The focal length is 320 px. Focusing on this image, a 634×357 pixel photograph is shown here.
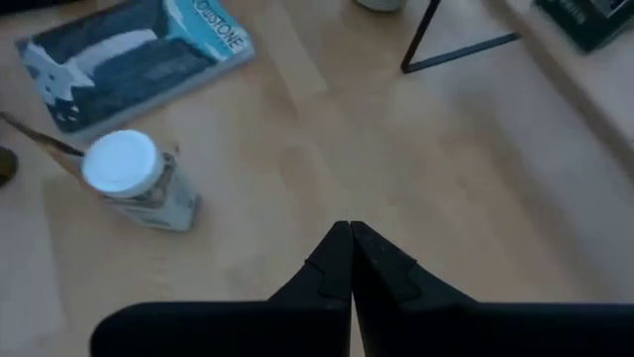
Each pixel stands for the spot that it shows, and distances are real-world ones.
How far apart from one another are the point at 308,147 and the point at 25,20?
0.366 metres

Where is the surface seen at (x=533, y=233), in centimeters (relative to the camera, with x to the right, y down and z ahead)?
(22.1, 5.5, 32.8)

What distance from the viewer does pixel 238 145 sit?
335 millimetres

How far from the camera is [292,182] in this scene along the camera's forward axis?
32.4 cm

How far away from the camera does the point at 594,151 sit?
37.6 centimetres

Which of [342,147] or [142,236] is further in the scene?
[342,147]

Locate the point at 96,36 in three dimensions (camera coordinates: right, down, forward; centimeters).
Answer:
(-25.5, -16.4, 36.3)

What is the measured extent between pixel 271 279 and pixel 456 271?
174mm

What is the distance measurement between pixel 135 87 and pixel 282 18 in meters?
0.198

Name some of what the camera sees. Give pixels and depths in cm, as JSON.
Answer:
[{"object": "white-lidded jar", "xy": [130, 178], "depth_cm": 20.0}]

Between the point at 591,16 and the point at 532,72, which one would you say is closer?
the point at 591,16

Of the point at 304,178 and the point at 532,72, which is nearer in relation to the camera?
the point at 304,178

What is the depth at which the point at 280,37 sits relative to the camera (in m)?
0.397

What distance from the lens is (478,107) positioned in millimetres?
384

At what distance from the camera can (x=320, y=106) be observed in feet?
1.191

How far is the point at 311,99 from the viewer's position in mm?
365

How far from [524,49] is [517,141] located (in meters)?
0.152

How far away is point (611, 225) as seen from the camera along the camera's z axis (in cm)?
34.1
